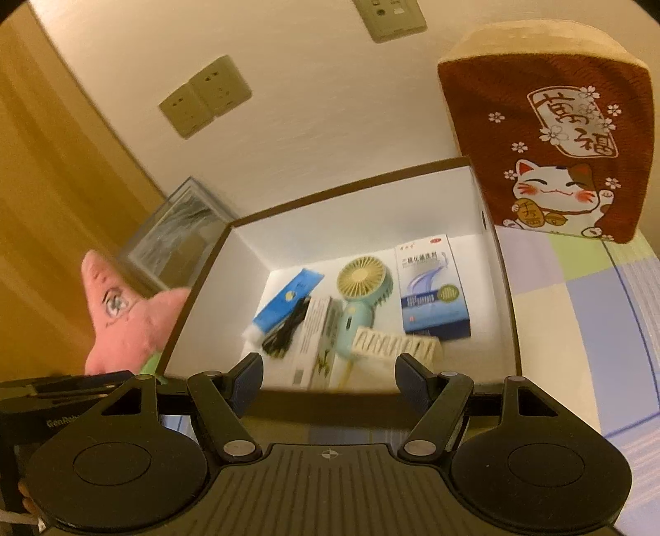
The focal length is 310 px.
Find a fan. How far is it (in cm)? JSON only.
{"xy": [365, 280], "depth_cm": 35.5}
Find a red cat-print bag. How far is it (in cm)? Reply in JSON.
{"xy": [551, 105], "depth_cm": 19.4}
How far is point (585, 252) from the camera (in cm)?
26.8
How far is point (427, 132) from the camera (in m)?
0.443
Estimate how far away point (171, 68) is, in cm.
37.9
